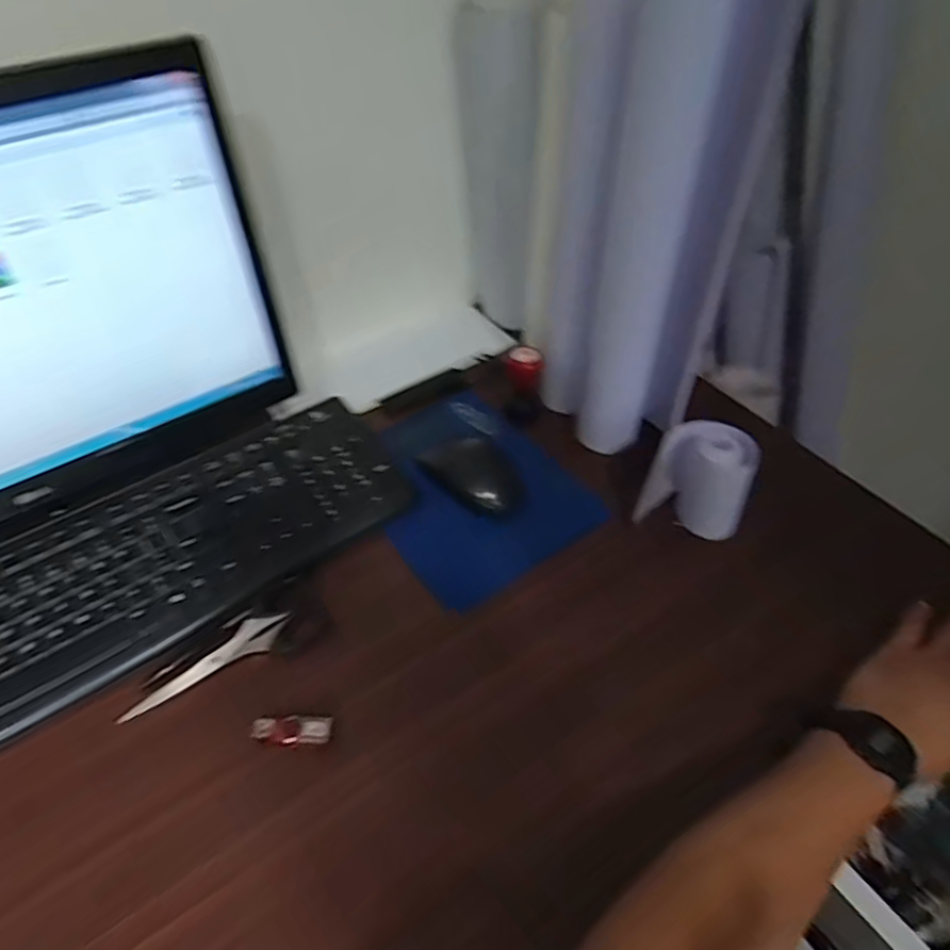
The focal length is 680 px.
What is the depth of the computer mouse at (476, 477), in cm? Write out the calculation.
Endpoints: (435, 447), (513, 513)
Actual size ≈ 9.2 cm
Size in pixels = √((513 - 435)² + (513 - 447)²) = 102 px
Depth = focal length × actual size / size in pixels = 680 × 9.2 / 102 = 61.3 cm
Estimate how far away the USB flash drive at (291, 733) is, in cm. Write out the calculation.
Endpoints: (250, 731), (332, 731)
Actual size ≈ 5.6 cm
Size in pixels = 332 - 250 = 82 px
Depth = focal length × actual size / size in pixels = 680 × 5.6 / 82 = 46.4 cm
